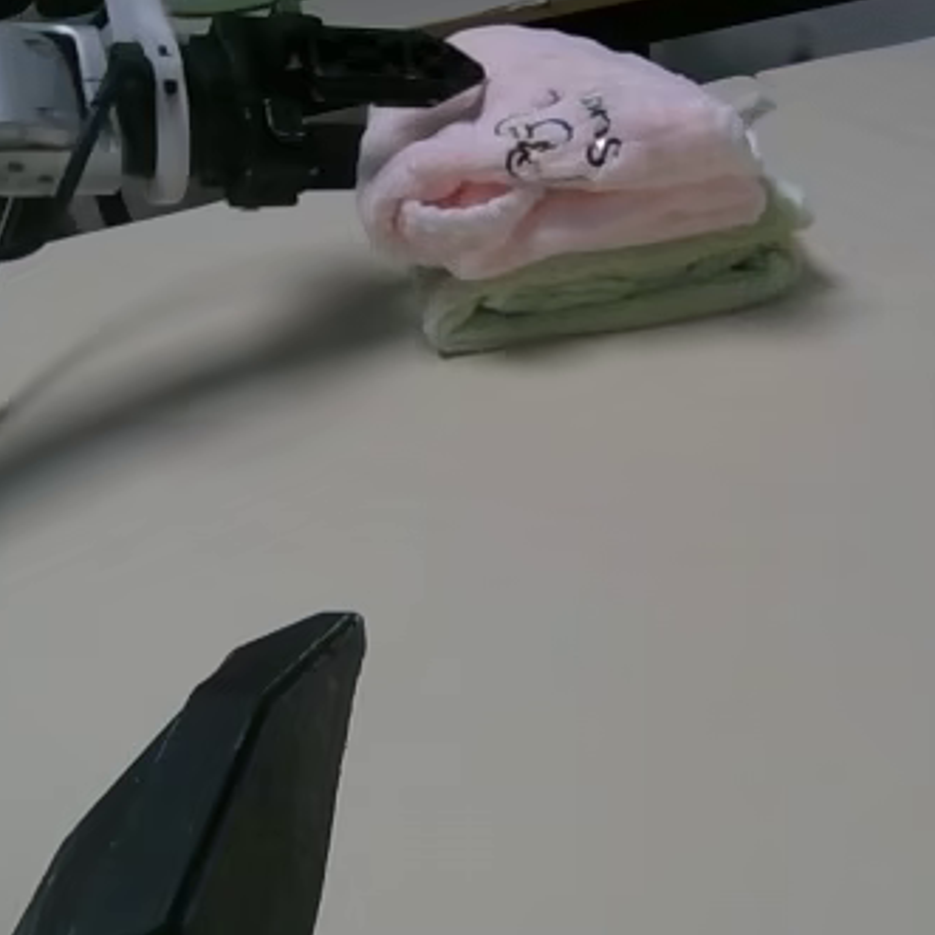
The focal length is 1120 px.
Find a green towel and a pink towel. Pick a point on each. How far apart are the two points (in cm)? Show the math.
Green towel: pixel (710, 275), depth: about 49.0 cm
Pink towel: pixel (586, 148), depth: about 43.0 cm
Gap across the image: about 6.7 cm
Depth gap = 49.0 - 43.0 = 6.0 cm
Straight-line distance = sqrt(gap across the image^2 + depth gap^2) = sqrt(6.7^2 + 6.0^2) = 9.0 cm
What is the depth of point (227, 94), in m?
0.418
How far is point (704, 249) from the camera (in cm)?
47.7
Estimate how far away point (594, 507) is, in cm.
37.8
